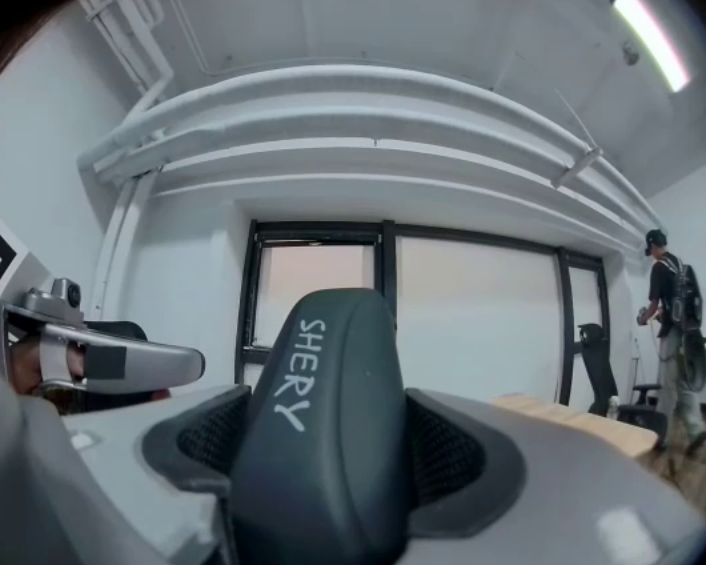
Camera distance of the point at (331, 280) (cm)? It's about 131.6 centimeters away.
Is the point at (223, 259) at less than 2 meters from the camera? Yes.
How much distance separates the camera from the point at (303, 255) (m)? Close to 1.331 meters.
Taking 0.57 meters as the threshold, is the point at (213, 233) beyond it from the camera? Yes.
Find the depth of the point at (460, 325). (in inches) I'd say 51.0 inches.
